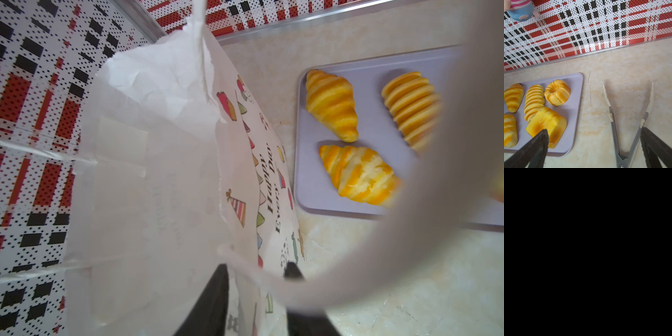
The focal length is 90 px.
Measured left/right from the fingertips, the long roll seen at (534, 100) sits 22.1 centimetres to the left.
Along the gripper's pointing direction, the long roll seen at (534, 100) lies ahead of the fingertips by 22.0 centimetres.
